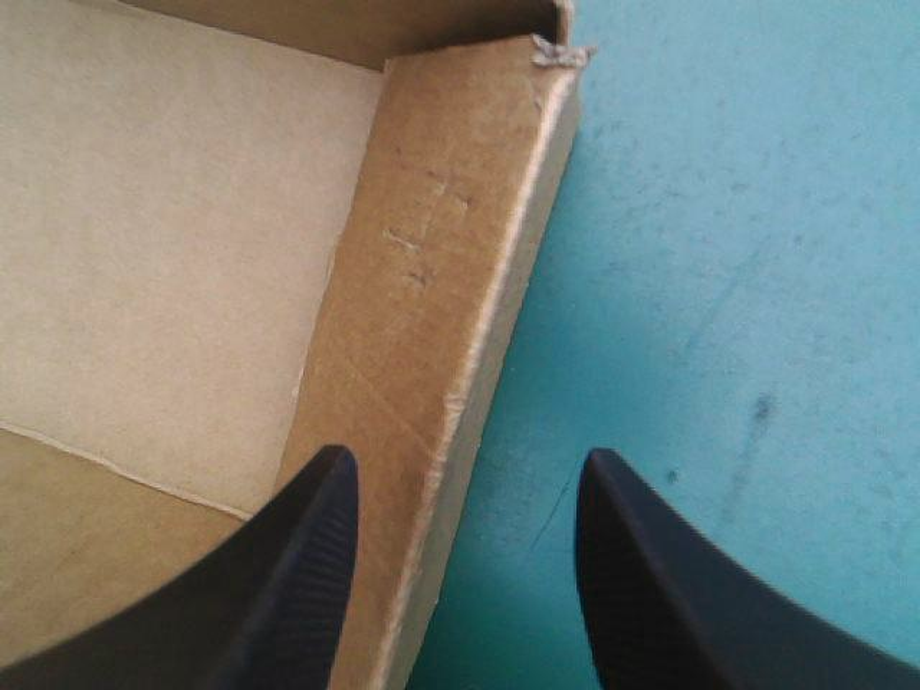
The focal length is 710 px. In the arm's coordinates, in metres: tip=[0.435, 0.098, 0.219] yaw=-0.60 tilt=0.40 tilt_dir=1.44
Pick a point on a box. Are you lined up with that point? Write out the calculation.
Box: pixel (276, 204)
Going straight down, the gripper lands at: (530, 398)
Offset right in the picture ≈ -0.097 m
Offset up in the picture ≈ 0.069 m
Picture right, in the arm's axes = (cos(yaw), sin(yaw)) = (cos(-0.60), sin(-0.60)) = (0.825, -0.565)
Picture up, in the arm's axes = (-sin(yaw), cos(yaw)) = (0.565, 0.825)
Move = offset right × picture right + offset up × picture up = -0.097 × (0.825, -0.565) + 0.069 × (0.565, 0.825) = (-0.041, 0.112) m
Target = tip + move = (0.435, 0.098) + (-0.041, 0.112) = (0.394, 0.210) m
Length of the move = √((-0.041)² + 0.112²) = 0.119 m
Lined up (within 0.02 m)? 0.119 ≥ 0.02, so no
